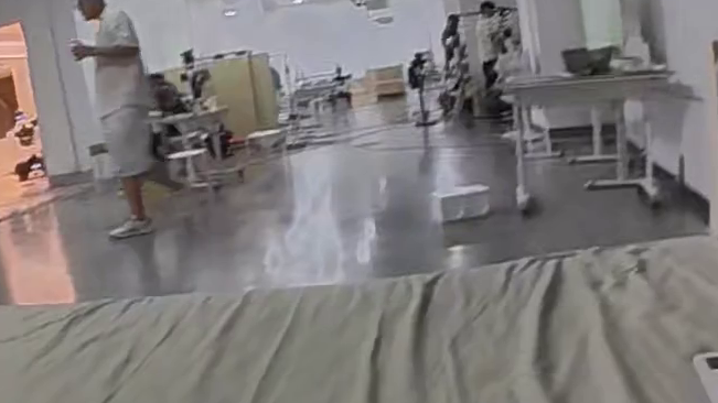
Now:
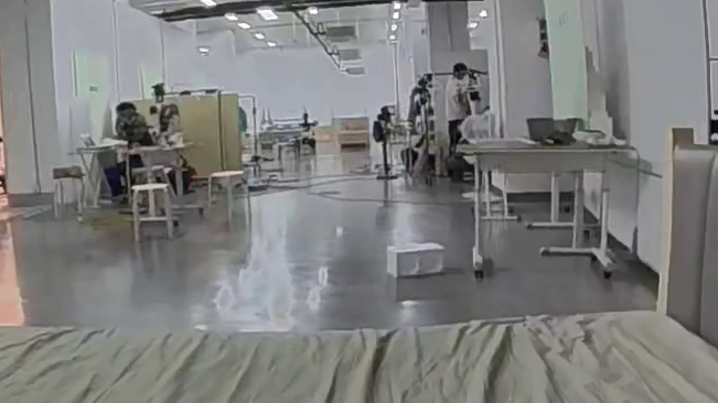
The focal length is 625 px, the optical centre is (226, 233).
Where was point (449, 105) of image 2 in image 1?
[482, 45]
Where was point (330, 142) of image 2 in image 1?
[366, 93]
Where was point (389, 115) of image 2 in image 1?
[423, 60]
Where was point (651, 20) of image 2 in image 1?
out of view
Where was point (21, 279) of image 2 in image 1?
[68, 258]
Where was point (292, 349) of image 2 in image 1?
[336, 301]
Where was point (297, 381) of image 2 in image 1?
[341, 333]
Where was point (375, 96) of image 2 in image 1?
[407, 43]
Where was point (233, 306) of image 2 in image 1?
[282, 265]
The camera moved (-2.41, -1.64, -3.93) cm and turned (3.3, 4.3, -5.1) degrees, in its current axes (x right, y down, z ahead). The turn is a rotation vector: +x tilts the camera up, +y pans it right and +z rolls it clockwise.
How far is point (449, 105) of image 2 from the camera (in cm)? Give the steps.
Match in image 1: (482, 45)
Lens distortion: too large to triangulate
Depth ≈ 673.6 cm
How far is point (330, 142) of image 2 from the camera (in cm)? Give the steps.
Match in image 1: (366, 93)
Lens distortion: small
With the camera's turn undone = (366, 93) rotated by (-3.3, -4.3, 5.1) degrees = (326, 143)
Disparity in x = 326 - 330 = -4 px, too small to triangulate
Depth ≈ 711.0 cm
